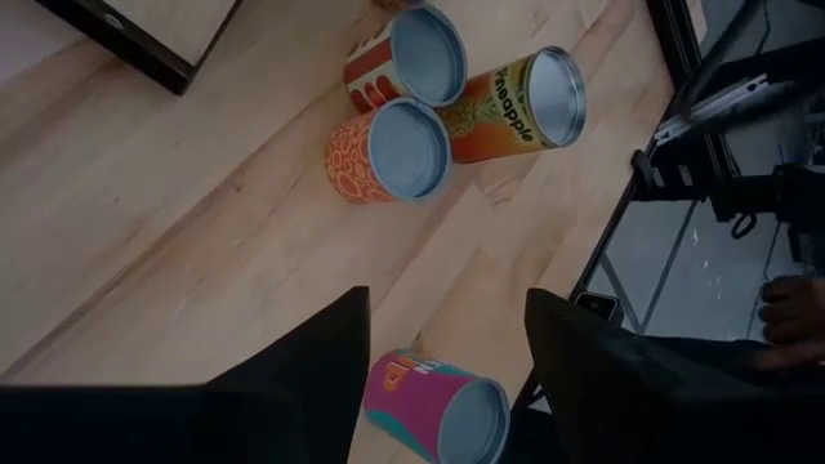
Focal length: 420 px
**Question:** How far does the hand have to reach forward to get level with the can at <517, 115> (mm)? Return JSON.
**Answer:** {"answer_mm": 190}

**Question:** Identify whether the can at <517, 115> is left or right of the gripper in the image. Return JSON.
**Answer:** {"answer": "right"}

